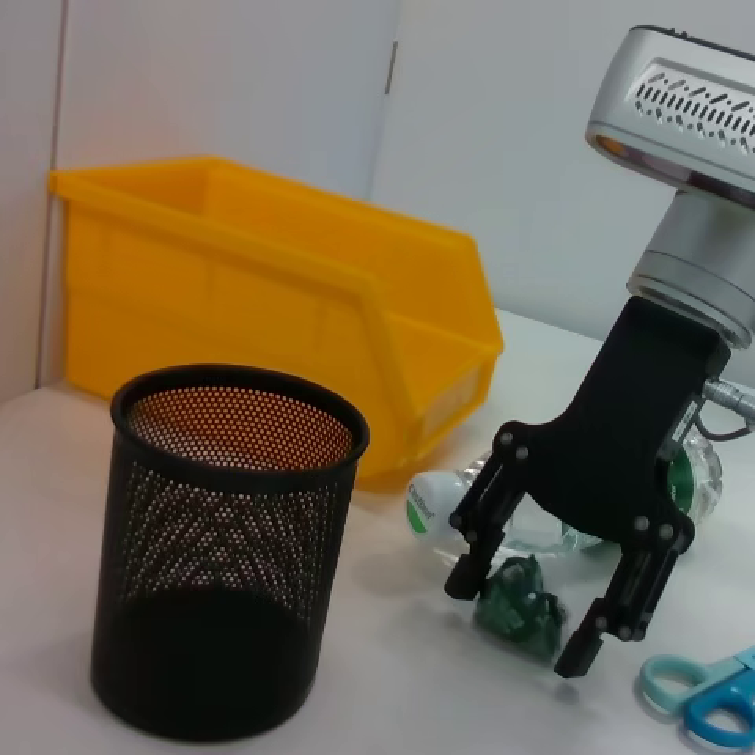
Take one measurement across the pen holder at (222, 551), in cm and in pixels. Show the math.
True size ≈ 7.5 cm
Opposite edges: (103, 545), (336, 563)
Size in pixels = √((336 − 103)² + (563 − 545)²) = 234 px
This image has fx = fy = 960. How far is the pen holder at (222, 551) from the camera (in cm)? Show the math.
Distance = focal length × true size ÷ size in pixels = 960 × 7.5 ÷ 234 = 30.8 cm
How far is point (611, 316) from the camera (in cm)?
89.1
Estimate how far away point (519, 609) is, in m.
0.396
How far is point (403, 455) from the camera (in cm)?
47.7
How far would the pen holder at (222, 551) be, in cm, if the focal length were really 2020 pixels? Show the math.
Distance = focal length × true size ÷ size in pixels = 2020 × 7.5 ÷ 234 = 64.7 cm
